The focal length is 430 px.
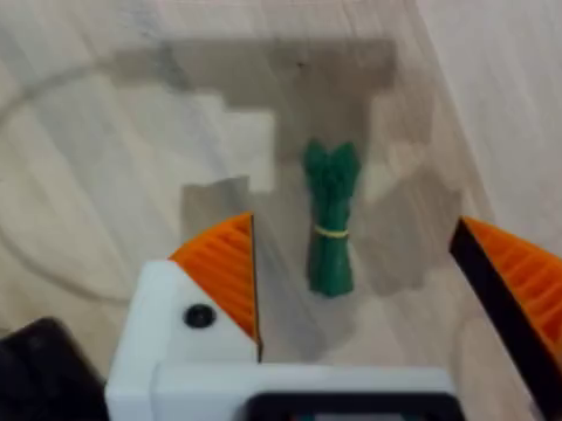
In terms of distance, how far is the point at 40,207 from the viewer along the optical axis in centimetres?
26.2

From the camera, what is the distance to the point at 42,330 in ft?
0.886

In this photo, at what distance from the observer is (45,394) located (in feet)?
0.905

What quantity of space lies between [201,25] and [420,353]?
26.6cm

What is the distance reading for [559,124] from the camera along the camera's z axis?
11.10 inches

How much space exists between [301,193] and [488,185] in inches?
4.83

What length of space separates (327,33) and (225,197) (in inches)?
4.57

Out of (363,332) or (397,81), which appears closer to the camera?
(397,81)

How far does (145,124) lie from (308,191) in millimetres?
110

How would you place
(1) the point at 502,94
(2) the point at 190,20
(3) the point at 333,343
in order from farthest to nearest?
(3) the point at 333,343 > (1) the point at 502,94 > (2) the point at 190,20

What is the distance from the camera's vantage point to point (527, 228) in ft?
0.975

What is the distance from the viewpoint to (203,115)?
259 mm

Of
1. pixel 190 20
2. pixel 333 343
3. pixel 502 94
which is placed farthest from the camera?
pixel 333 343

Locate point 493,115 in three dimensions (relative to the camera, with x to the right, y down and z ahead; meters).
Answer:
(0.133, -0.060, 0.276)

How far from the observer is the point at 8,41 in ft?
0.789

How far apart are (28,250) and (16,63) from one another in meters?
0.116

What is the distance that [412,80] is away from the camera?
0.266m

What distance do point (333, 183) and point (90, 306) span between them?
0.180 meters

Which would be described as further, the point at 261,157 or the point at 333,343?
the point at 333,343

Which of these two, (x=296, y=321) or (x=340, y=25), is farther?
(x=296, y=321)

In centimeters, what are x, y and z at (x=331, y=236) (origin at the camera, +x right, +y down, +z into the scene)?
(3.0, 1.6, 25.9)

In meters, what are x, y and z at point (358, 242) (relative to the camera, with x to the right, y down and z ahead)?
(0.052, 0.021, 0.288)

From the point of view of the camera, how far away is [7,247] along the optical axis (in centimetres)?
26.6
